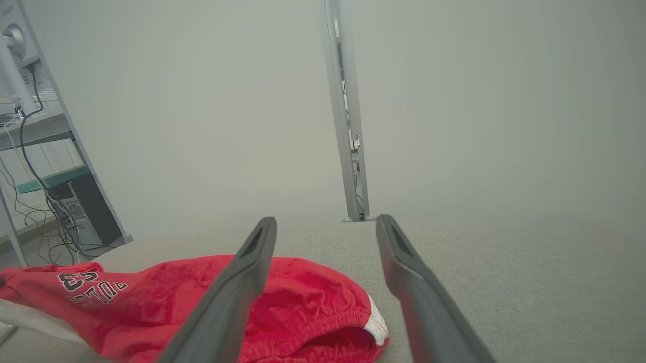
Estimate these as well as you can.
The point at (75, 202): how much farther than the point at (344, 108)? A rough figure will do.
625mm
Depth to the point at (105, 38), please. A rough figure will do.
727mm
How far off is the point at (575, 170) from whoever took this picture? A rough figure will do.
616mm
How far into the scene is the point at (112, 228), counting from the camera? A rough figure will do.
1491mm
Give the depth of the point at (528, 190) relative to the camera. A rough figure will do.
660mm
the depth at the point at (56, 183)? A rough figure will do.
1259mm
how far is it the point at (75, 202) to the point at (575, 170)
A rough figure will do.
2139mm
